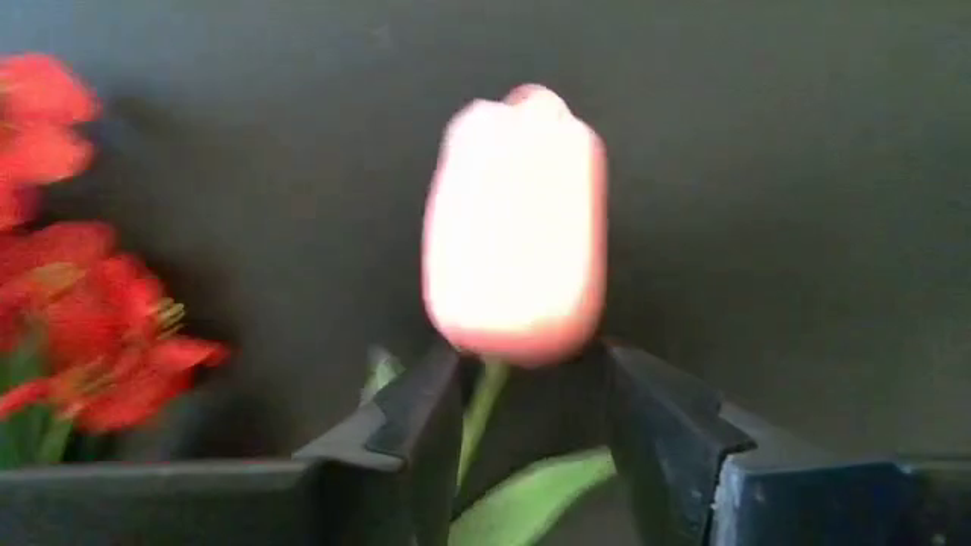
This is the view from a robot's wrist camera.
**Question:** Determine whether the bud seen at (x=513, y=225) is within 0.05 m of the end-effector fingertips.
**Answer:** yep

